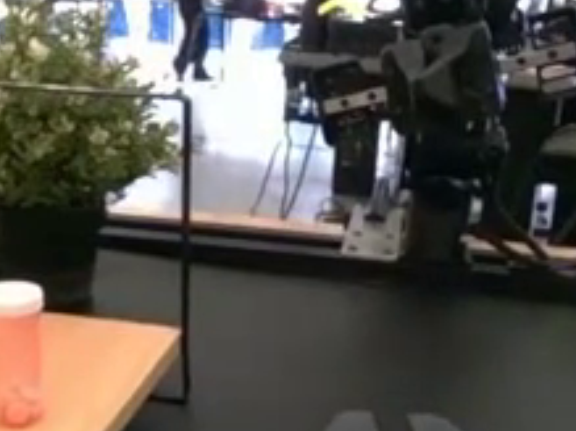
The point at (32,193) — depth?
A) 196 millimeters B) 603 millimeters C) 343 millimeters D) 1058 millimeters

B)

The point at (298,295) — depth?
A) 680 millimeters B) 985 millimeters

A)

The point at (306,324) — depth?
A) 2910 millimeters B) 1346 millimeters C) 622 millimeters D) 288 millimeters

C)

